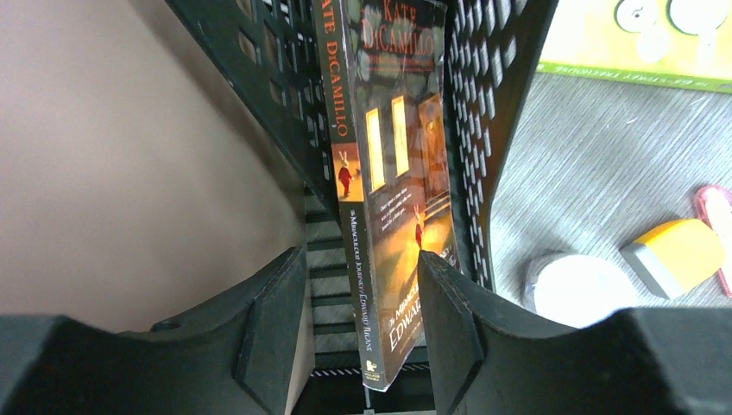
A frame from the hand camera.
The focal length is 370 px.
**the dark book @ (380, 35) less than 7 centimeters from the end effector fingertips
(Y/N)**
N

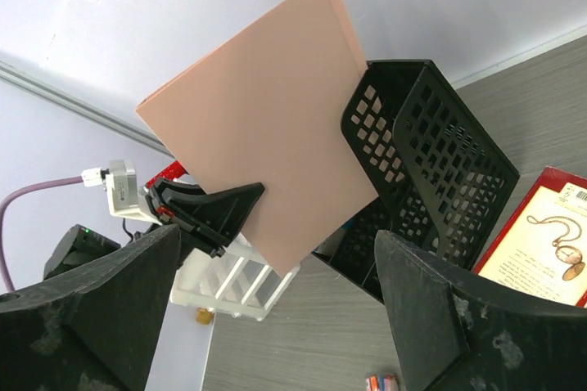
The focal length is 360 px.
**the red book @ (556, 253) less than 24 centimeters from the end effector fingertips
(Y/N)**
N

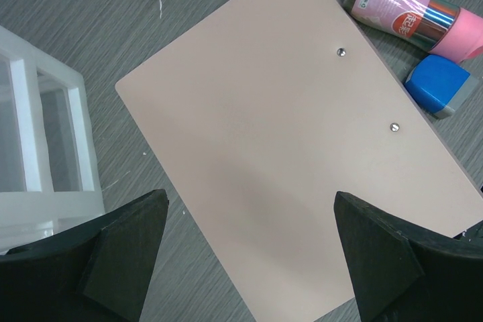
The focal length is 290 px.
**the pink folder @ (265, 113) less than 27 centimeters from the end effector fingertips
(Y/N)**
Y

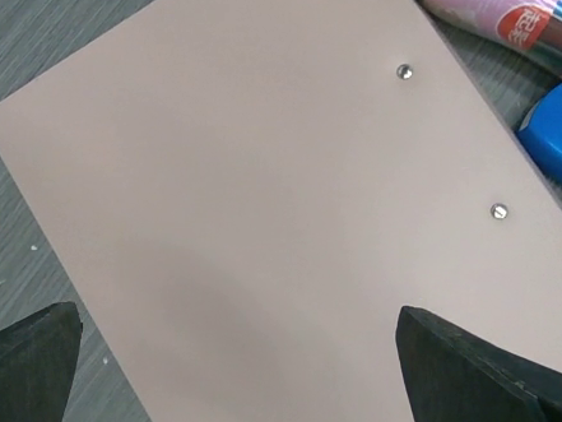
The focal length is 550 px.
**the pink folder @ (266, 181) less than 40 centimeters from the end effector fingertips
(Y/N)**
Y

